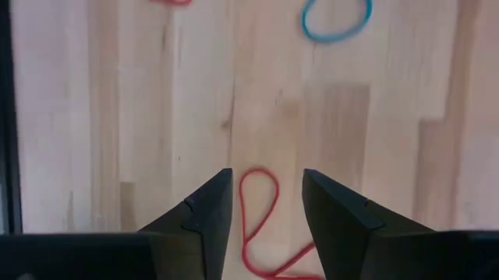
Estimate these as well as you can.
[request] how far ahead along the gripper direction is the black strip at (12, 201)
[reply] I'd say 3.5 inches.
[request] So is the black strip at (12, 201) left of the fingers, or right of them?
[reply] I'd say left.
